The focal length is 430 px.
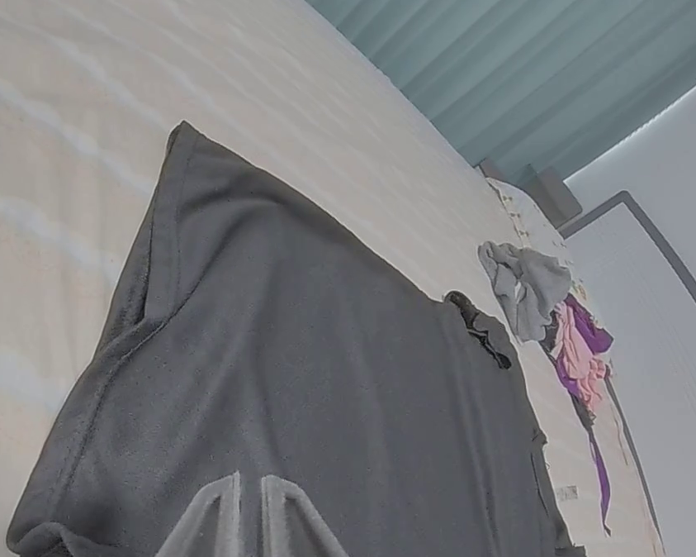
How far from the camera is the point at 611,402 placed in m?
1.33

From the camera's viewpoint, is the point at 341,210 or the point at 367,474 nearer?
the point at 367,474

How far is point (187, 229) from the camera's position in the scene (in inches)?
10.11

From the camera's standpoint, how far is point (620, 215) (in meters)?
1.73

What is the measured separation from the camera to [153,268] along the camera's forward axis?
0.22 m

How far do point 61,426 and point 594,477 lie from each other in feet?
3.09

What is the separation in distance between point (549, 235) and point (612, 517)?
952 mm

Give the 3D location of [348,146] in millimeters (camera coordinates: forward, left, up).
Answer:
(601, -3, 187)

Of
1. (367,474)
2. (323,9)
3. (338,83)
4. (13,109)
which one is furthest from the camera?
(323,9)

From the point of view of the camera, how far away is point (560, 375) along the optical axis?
0.91 meters

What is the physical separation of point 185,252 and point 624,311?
1690 millimetres

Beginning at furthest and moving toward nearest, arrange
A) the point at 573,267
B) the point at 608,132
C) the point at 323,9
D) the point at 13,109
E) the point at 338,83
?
1. the point at 608,132
2. the point at 573,267
3. the point at 323,9
4. the point at 338,83
5. the point at 13,109

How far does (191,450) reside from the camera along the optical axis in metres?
0.18

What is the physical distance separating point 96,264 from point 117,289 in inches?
0.71

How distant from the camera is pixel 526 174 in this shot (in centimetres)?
209.1

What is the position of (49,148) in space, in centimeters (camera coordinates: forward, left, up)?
(20.4, 17.0, 7.7)

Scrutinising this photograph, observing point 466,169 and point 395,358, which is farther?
point 466,169

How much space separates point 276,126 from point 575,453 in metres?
0.76

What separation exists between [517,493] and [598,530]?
38.6 centimetres

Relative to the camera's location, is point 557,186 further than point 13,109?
Yes

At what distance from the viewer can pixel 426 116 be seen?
1.81m

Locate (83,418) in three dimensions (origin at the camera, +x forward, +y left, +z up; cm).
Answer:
(15.2, 10.8, -6.0)

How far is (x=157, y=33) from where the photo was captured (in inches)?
14.57
